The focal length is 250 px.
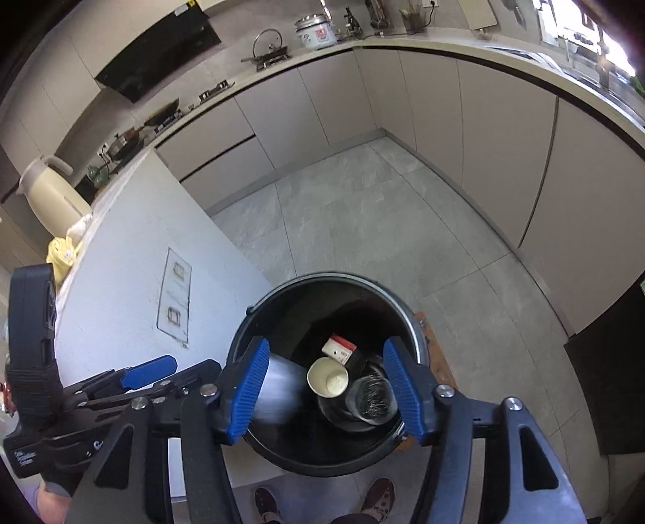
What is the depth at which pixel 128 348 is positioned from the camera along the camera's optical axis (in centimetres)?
24.8

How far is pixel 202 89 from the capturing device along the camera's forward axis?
1.368 metres

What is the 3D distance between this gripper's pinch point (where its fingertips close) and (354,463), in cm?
14.6

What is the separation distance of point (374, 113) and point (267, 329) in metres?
1.736

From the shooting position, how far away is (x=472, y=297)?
2.789 ft

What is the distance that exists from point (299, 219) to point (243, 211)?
1.707ft

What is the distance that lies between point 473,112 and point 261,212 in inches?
54.14

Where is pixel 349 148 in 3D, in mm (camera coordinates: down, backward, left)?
(-960, -1668, -190)

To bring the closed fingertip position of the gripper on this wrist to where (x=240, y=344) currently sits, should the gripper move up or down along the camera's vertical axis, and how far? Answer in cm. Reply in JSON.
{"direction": "down", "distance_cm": 5.1}

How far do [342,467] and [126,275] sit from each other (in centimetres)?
38.6

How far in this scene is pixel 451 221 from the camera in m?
1.060

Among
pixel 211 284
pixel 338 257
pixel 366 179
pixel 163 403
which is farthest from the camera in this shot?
pixel 366 179

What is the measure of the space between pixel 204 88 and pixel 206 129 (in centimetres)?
61.1

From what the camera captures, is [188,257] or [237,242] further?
[237,242]

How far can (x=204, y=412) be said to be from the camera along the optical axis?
0.204ft

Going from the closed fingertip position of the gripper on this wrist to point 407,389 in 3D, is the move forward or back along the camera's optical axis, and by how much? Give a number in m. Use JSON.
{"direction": "back", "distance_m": 0.050}

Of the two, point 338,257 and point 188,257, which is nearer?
point 188,257

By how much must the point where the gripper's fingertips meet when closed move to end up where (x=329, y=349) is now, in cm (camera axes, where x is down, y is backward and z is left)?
(7.9, -25.5, -0.7)

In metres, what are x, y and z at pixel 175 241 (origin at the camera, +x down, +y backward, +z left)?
(-0.077, -0.460, 0.321)

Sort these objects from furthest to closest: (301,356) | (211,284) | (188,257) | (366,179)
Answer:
(366,179)
(211,284)
(188,257)
(301,356)

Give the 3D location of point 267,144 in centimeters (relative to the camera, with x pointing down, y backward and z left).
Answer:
(-90.6, -147.5, 39.1)

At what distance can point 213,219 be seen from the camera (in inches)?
69.61

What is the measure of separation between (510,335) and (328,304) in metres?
0.817

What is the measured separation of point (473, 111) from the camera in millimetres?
620

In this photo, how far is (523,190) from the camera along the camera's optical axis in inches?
23.53

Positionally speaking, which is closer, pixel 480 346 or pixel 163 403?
pixel 163 403

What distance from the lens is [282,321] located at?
0.333 m
